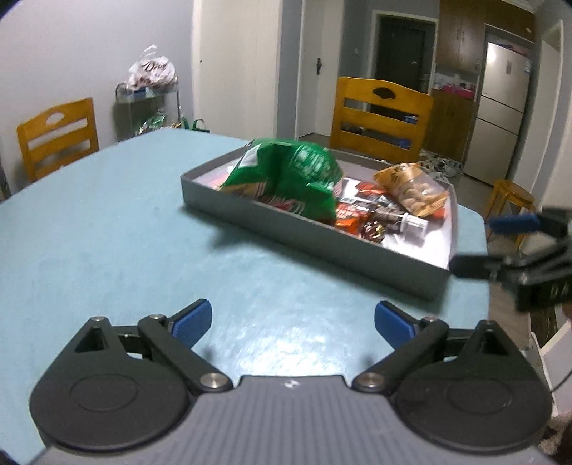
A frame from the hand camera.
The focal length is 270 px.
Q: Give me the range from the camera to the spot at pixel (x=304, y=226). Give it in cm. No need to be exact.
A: roughly 25 cm
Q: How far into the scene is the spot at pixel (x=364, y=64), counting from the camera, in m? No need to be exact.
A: roughly 3.39 m
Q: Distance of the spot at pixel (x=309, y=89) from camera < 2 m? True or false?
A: false
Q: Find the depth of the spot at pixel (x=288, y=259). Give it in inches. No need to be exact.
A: roughly 11 in
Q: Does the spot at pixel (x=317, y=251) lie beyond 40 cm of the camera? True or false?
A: false
